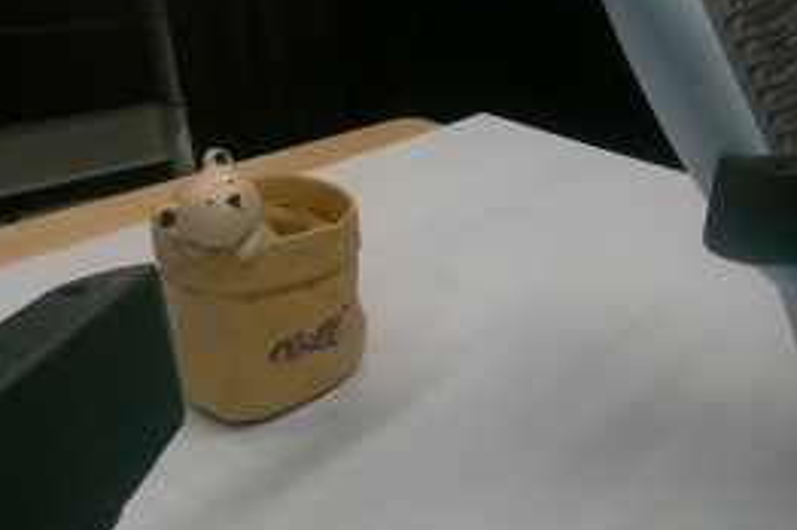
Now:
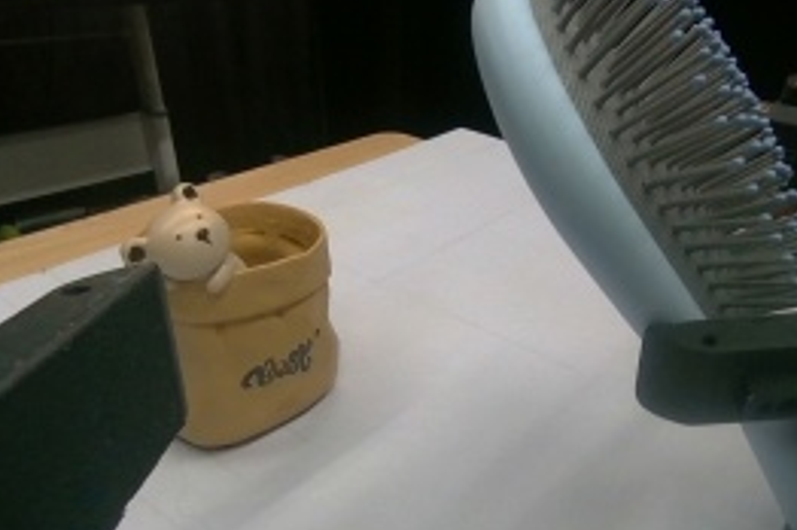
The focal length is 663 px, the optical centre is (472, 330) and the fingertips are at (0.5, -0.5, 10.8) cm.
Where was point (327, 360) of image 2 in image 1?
[354, 337]
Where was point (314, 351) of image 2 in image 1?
[343, 327]
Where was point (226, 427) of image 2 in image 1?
[253, 402]
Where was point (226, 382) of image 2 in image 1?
[254, 355]
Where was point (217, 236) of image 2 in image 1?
[248, 203]
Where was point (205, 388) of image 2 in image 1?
[232, 360]
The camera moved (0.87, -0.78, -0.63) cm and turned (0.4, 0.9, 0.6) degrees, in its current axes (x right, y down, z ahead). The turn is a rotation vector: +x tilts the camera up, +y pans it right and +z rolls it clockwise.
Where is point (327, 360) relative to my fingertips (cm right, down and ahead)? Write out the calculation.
Match in image 1: (354, 337)
Lens distortion: small
Corrected for the turn = (354, 337) rotated by (-0.4, -0.9, -0.6) degrees = (343, 343)
Shift in y = 343 − 360 = -17 px
Pixels from centre = 343 − 330 = 13 px
Depth = (focal length × move down − pixels from centre × move ahead) / shift = (663 × (-0.78) − 13 × (-0.63)) / (-17) = (-517.14 − (-8.19)) / (-17) = -508.95 / (-17) = 29.9 cm
Right of the camera = (x − centre x) × depth / focal length = (327 − 472) × 29.9 / 663 = -6.5 cm
Down from the camera = (y − centre y) × depth / focal length = (360 − 330) × 29.9 / 663 = 1.4 cm
Offset = (right, down, depth) − fingertips = (-6.5, 1.4, 29.9) − (0.5, -0.5, 10.8) = (-7.0, 1.9, 19.1) cm
Is that point where the fingertips would close? no
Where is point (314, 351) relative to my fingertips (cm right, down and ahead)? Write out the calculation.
Match in image 1: (343, 327)
Lens distortion: small
Corrected for the turn = (343, 327) rotated by (-0.4, -0.9, -0.6) degrees = (332, 333)
Shift in x = 332 − 314 = 18 px
Pixels from centre = 332 − 472 = -140 px
Depth = (focal length × move right − pixels from centre × move ahead) / shift = (663 × 0.87 − (-140) × (-0.63)) / 18 = (576.81 − 88.2) / 18 = 488.61 / 18 = 27.1 cm
Right of the camera = (x − centre x) × depth / focal length = (314 − 472) × 27.1 / 663 = -6.5 cm
Down from the camera = (y − centre y) × depth / focal length = (351 − 330) × 27.1 / 663 = 0.9 cm
Offset = (right, down, depth) − fingertips = (-6.5, 0.9, 27.1) − (0.5, -0.5, 10.8) = (-7.0, 1.4, 16.3) cm
Is that point where the fingertips would close? no
